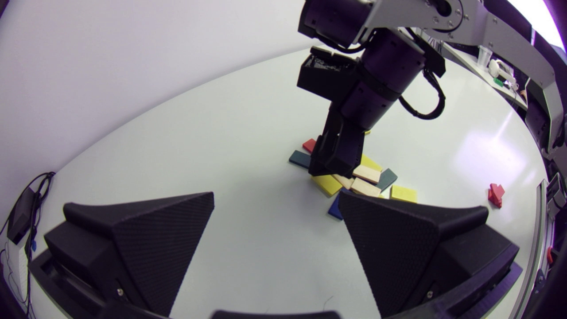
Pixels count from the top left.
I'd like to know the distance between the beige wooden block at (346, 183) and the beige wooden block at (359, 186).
0.02 metres

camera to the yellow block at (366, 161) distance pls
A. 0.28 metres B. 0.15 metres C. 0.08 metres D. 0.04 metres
A. 0.28 metres

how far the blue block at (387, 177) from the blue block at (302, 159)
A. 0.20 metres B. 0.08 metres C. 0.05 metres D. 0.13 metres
D. 0.13 metres

